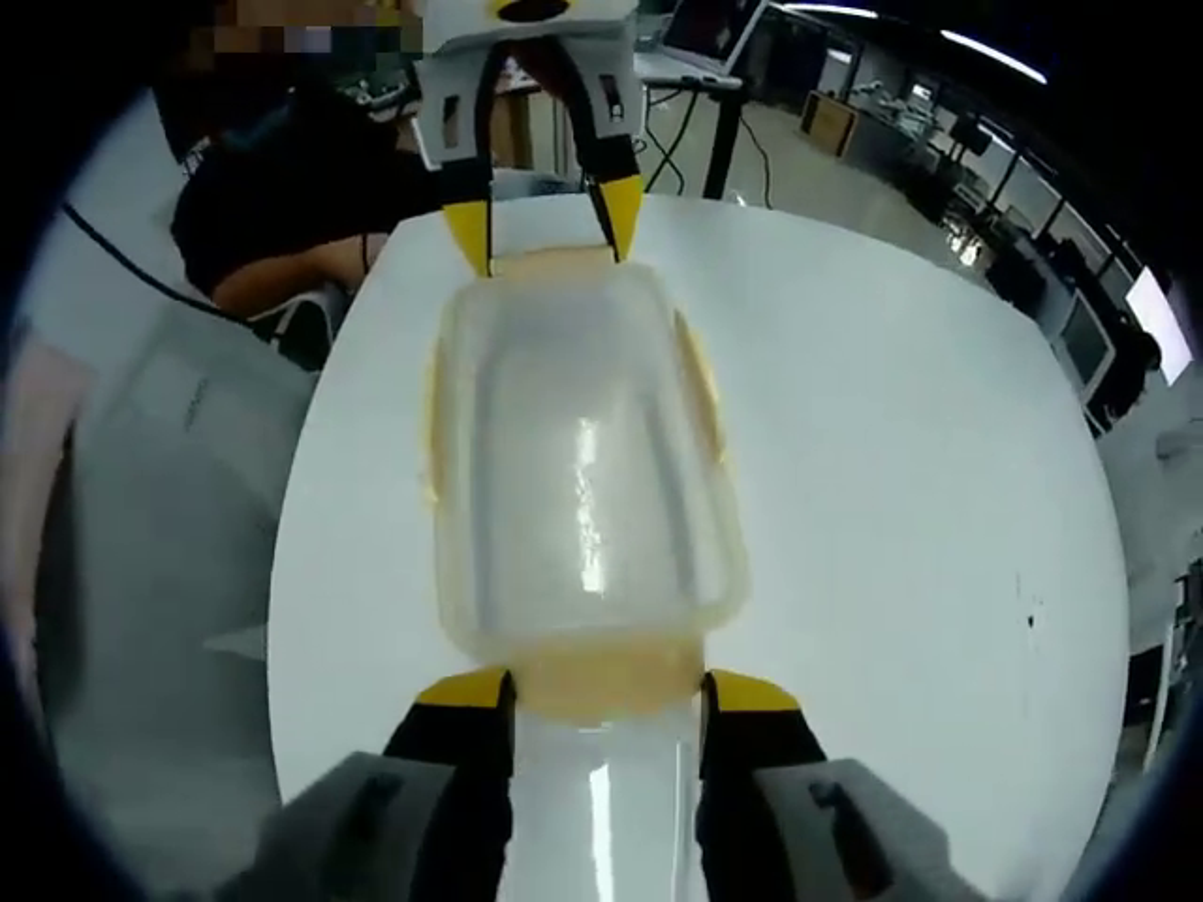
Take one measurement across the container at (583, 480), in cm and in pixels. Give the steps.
Physical size ≈ 16.7 cm
Opposite edges: (429, 499), (728, 469)
Size in pixels = √((728 − 429)² + (499 − 469)²) = 301 px
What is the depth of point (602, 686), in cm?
10.7
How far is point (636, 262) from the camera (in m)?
0.293
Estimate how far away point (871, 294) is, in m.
0.309
